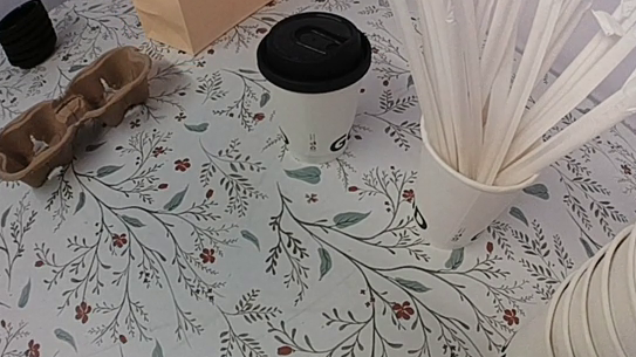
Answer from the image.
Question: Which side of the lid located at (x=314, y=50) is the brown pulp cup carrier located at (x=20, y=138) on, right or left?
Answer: left

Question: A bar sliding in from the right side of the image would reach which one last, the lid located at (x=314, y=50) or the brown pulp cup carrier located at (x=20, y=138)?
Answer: the brown pulp cup carrier

